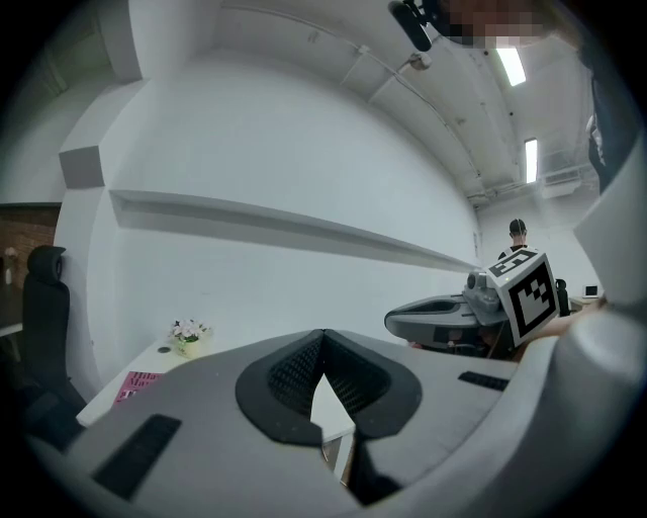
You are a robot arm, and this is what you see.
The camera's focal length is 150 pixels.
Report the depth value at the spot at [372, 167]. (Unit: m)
~1.011 metres.
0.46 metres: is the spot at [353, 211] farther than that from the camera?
Yes.
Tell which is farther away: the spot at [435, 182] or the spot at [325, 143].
The spot at [435, 182].
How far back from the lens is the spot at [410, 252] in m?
~1.341 metres.
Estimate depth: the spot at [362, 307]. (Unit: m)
~1.030 metres.
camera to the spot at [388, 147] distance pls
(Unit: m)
~1.173 metres.
